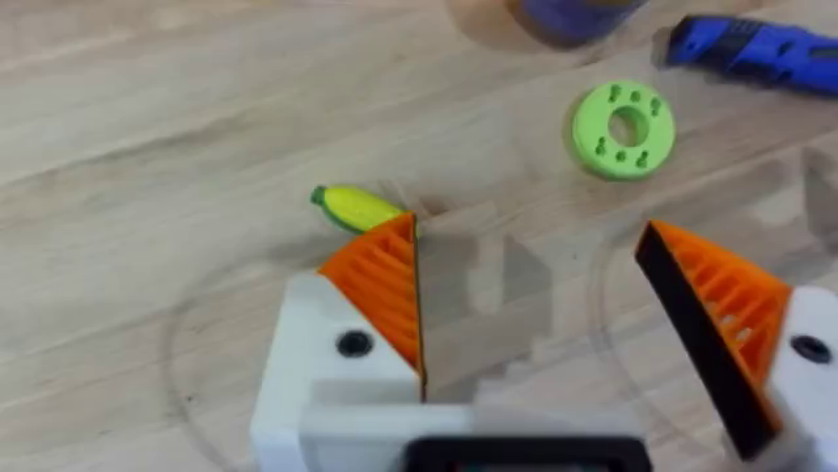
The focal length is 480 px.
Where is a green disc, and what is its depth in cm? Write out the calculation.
Location: (623, 98)
Endpoints: (572, 130), (674, 130)
Size in pixels = 674 - 572 = 102 px
Real size ≈ 9.2 cm
Depth = focal length × real size / size in pixels = 480 × 9.2 / 102 = 43.3 cm
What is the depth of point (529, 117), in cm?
46.0
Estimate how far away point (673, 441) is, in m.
0.412
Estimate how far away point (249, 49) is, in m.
0.448
